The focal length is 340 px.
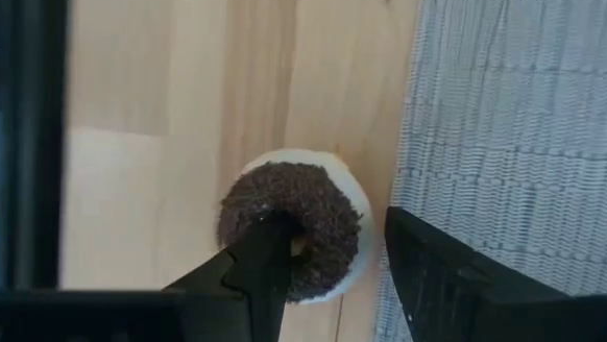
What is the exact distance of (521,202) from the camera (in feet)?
0.314

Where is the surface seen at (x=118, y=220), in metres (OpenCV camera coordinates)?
(-0.071, 0.019, 0.130)

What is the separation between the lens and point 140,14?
0.403 feet

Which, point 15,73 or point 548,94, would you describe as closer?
point 548,94

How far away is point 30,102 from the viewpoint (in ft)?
0.430

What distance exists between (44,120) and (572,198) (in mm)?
183

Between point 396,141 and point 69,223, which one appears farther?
point 69,223

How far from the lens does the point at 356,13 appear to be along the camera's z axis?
0.104m

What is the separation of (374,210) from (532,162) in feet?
0.155

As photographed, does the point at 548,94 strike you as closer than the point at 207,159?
Yes

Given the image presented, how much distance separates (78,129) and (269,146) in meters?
0.078

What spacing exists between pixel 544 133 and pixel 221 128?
10.0 cm

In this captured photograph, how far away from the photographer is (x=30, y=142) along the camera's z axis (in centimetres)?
13.3

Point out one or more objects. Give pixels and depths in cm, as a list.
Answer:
- brown sprinkled donut (310, 197): 9.7 cm

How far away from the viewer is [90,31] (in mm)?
128

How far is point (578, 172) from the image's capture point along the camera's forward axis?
9.2cm

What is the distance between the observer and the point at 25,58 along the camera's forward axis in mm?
130

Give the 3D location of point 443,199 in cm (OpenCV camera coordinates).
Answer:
(4.3, 0.9, 10.1)
